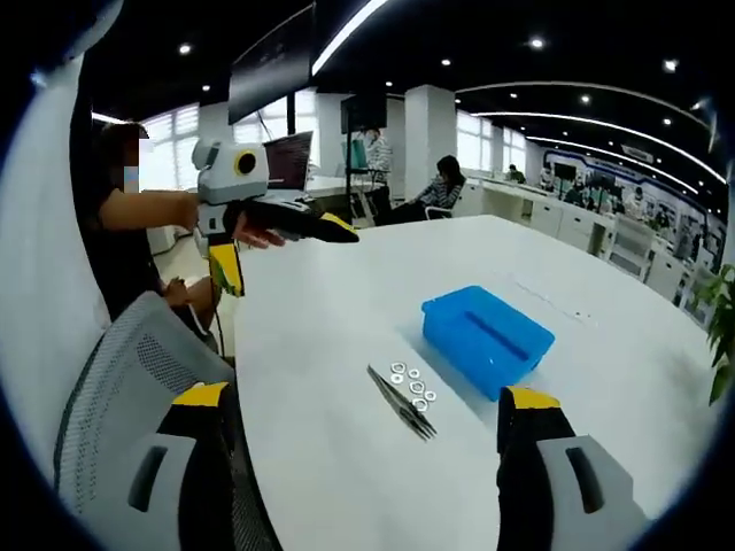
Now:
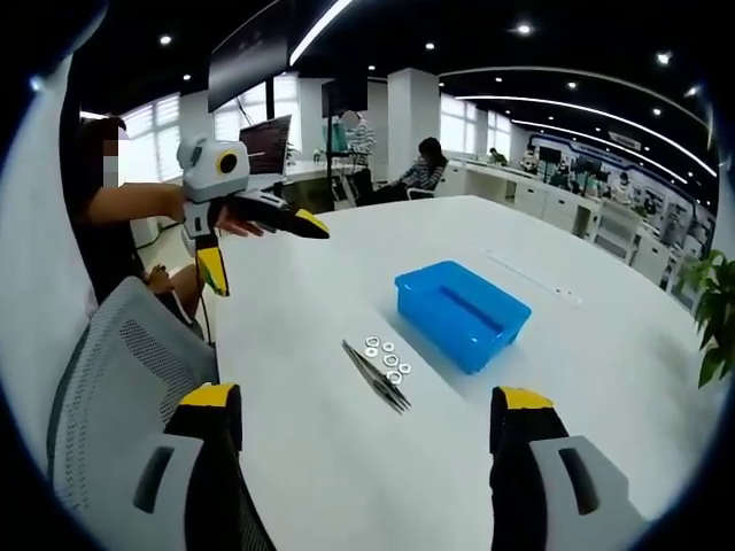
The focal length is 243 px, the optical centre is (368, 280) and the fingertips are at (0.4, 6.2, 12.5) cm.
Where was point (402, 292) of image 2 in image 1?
[428, 317]
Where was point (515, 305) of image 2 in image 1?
[539, 332]
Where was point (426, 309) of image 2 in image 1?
[452, 335]
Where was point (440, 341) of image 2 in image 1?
[465, 368]
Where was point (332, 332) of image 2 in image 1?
[356, 356]
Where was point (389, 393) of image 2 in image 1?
[415, 421]
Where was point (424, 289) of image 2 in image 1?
[450, 315]
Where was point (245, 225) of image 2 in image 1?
[264, 235]
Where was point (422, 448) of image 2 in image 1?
[444, 474]
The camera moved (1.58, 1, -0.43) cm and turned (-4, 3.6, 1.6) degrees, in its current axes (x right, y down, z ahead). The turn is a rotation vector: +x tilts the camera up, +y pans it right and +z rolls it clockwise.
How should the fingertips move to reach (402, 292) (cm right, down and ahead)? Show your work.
Same point in image 1: (428, 317)
Lens distortion: too large to triangulate
Estimated depth ≈ 33.2 cm
Right of the camera = (x - centre x) · depth / focal length = (402 - 368) · 33.2 / 243 = 4.6 cm
Down from the camera = (y - centre y) · depth / focal length = (292 - 280) · 33.2 / 243 = 1.6 cm
From the fingertips = (right, down, depth) - fingertips = (4.6, 1.6, 33.2) - (0.4, 6.2, 12.5) = (4.2, -4.6, 20.7) cm
Would closing now pinch that exact spot? no
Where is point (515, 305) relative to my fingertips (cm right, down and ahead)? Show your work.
Same point in image 1: (539, 332)
Lens distortion: too large to triangulate
Estimated depth ≈ 29.0 cm
Right of the camera ≈ 20.1 cm
Down from the camera ≈ 3.6 cm
From the fingertips = (right, down, depth) - fingertips = (20.1, 3.6, 29.0) - (0.4, 6.2, 12.5) = (19.7, -2.6, 16.5) cm
Would closing now pinch that exact spot? no
